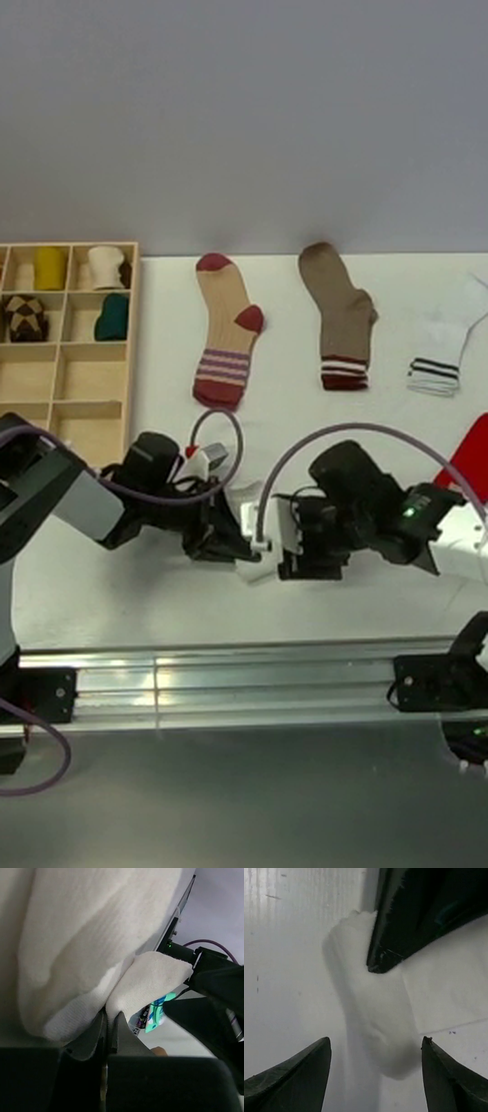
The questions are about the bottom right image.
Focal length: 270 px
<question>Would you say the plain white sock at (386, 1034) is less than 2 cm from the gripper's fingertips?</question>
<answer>No</answer>
